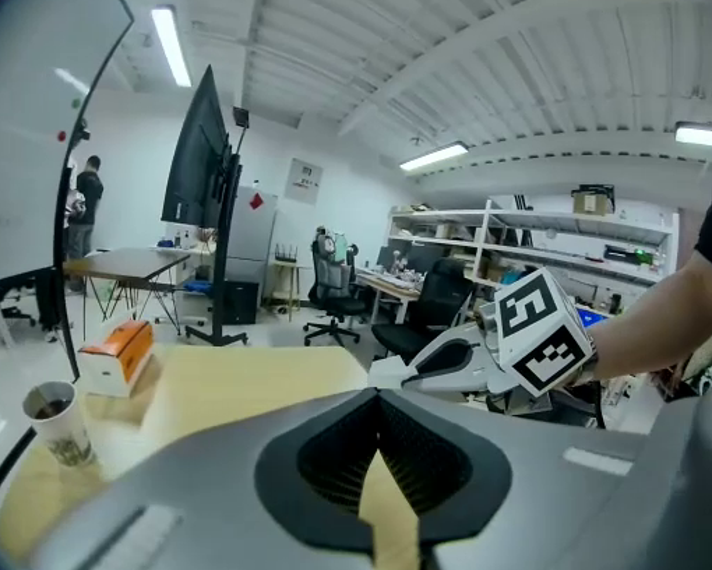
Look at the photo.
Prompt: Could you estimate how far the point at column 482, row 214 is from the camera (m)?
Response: Roughly 2.35 m.

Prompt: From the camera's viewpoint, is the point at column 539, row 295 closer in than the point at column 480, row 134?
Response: yep

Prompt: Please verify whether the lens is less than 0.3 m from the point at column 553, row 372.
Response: yep

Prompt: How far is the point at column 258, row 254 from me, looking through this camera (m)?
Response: Depth: 2.61 m.

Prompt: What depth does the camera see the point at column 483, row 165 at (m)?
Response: Depth: 2.85 m.

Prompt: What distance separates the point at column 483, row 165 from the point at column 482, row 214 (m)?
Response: The distance is about 1.28 m.

